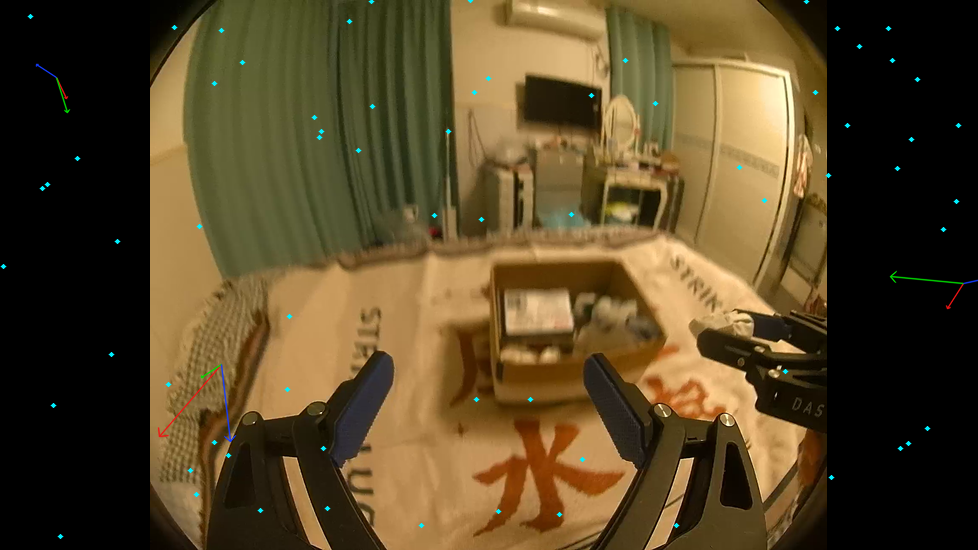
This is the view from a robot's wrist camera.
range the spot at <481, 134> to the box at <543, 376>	6.6 ft
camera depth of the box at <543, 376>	0.8 ft
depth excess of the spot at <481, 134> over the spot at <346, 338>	4.7 ft
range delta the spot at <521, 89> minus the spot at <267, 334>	4.1 ft
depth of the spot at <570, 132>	6.1 ft
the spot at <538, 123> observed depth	5.9 ft
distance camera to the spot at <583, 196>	6.7 ft
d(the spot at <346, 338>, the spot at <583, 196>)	7.1 ft
